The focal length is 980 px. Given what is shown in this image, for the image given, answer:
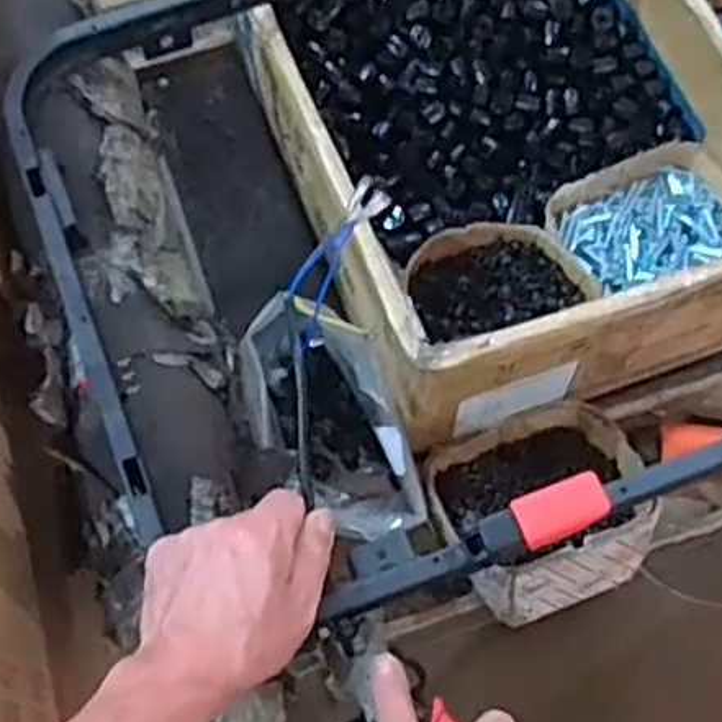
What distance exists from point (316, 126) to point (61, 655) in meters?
0.47

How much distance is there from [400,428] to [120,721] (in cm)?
37.0

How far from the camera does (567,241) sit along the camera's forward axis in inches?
34.02

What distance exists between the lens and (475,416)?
788 millimetres

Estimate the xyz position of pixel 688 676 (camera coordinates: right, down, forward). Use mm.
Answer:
(485, 471, 1435)

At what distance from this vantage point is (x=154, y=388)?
677mm

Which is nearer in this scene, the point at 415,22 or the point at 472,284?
the point at 472,284

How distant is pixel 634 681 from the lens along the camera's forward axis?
4.693 feet

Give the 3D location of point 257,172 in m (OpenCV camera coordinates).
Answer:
(-0.104, -0.186, 0.987)

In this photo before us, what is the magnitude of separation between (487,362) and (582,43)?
391mm

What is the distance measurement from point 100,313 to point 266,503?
8.32 inches

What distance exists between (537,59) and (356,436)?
394 millimetres

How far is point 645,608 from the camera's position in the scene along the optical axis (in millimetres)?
1470

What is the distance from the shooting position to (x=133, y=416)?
65.7 centimetres

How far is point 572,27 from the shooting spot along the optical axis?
0.94 m

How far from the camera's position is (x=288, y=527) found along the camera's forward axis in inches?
22.13

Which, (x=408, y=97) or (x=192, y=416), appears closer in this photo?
(x=192, y=416)

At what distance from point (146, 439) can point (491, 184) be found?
43.2 cm

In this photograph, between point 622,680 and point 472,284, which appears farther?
point 622,680

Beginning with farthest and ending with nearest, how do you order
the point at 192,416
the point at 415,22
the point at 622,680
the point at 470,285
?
the point at 622,680
the point at 415,22
the point at 470,285
the point at 192,416

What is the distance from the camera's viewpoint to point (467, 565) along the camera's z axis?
0.58 metres

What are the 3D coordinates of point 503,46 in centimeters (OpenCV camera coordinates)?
(13.2, -29.2, 94.3)

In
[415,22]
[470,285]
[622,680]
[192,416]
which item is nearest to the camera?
[192,416]
